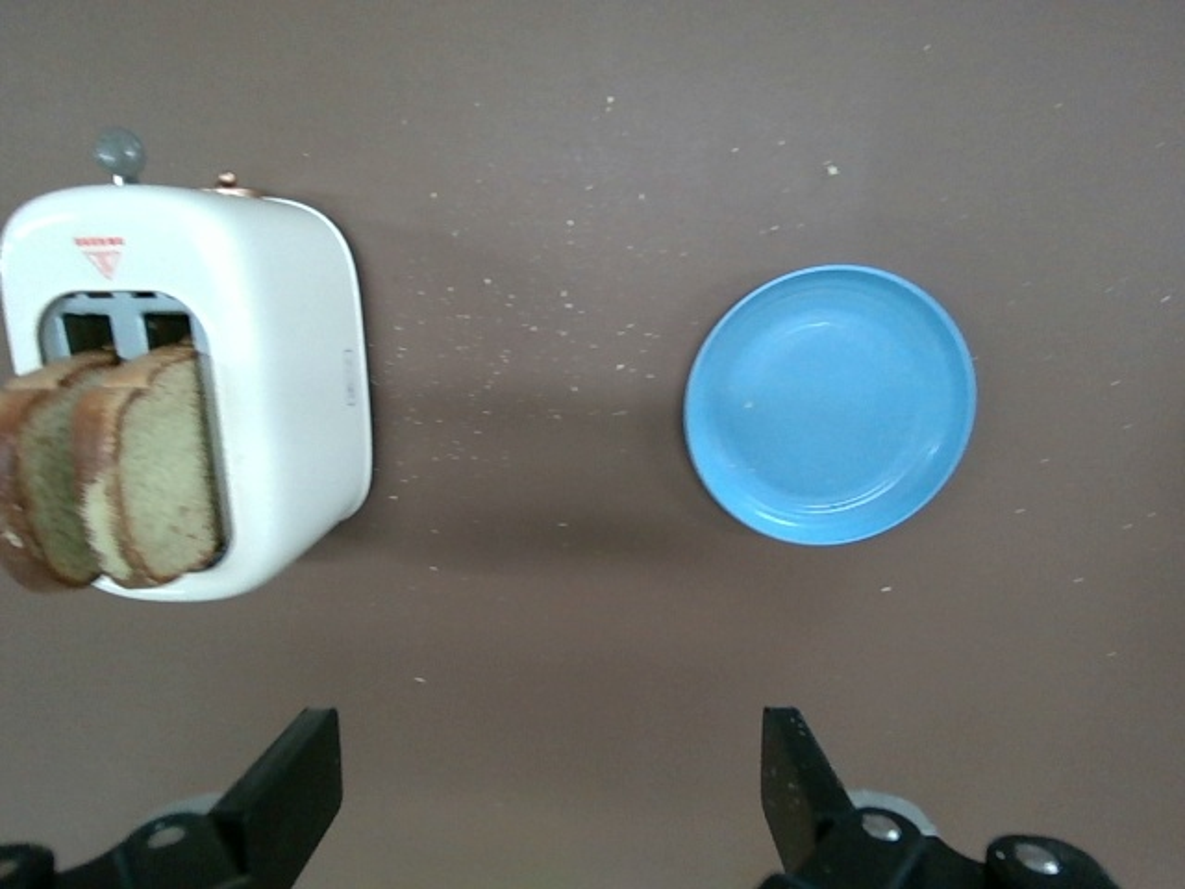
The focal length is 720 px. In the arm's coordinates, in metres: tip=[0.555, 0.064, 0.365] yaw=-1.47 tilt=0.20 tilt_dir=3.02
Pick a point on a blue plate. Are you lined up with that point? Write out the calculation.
Blue plate: at (828, 412)
Going straight down, the gripper lands at: (606, 394)
Offset right in the picture ≈ 0.159 m
Offset up in the picture ≈ -0.014 m
Picture right, in the arm's axes = (cos(yaw), sin(yaw)) = (cos(-1.47), sin(-1.47)) = (0.101, -0.995)
Picture up, in the arm's axes = (-sin(yaw), cos(yaw)) = (0.995, 0.101)
Move = offset right × picture right + offset up × picture up = 0.159 × (0.101, -0.995) + (-0.014) × (0.995, 0.101) = (0.002, -0.160) m
Target = tip + move = (0.555, 0.064) + (0.002, -0.160) = (0.557, -0.096) m
Length of the move = √(0.002² + (-0.160)²) = 0.160 m
Lined up (within 0.02 m)? 0.160 ≥ 0.02, so no
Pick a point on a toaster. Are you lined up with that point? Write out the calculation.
Toaster: at (130, 267)
Going straight down, the gripper lands at: (606, 394)
Offset right in the picture ≈ -0.225 m
Offset up in the picture ≈ 0.100 m
Picture right, in the arm's axes = (cos(yaw), sin(yaw)) = (cos(-1.47), sin(-1.47)) = (0.101, -0.995)
Picture up, in the arm's axes = (-sin(yaw), cos(yaw)) = (0.995, 0.101)
Move = offset right × picture right + offset up × picture up = -0.225 × (0.101, -0.995) + 0.100 × (0.995, 0.101) = (0.077, 0.234) m
Target = tip + move = (0.555, 0.064) + (0.077, 0.234) = (0.632, 0.298) m
Length of the move = √(0.077² + 0.234²) = 0.246 m
Lined up (within 0.02 m)? 0.246 ≥ 0.02, so no
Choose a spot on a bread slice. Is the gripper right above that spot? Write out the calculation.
Bread slice: at (141, 436)
Going straight down, the gripper lands at: (606, 394)
Offset right in the picture ≈ -0.201 m
Offset up in the picture ≈ 0.027 m (measured in the arm's xy plane; from this camera angle, the point appears below the landing spot)
Picture right, in the arm's axes = (cos(yaw), sin(yaw)) = (cos(-1.47), sin(-1.47)) = (0.101, -0.995)
Picture up, in the arm's axes = (-sin(yaw), cos(yaw)) = (0.995, 0.101)
Move = offset right × picture right + offset up × picture up = -0.201 × (0.101, -0.995) + 0.027 × (0.995, 0.101) = (0.007, 0.203) m
Target = tip + move = (0.555, 0.064) + (0.007, 0.203) = (0.562, 0.267) m
Length of the move = √(0.007² + 0.203²) = 0.203 m
Lined up (within 0.02 m)? 0.203 ≥ 0.02, so no
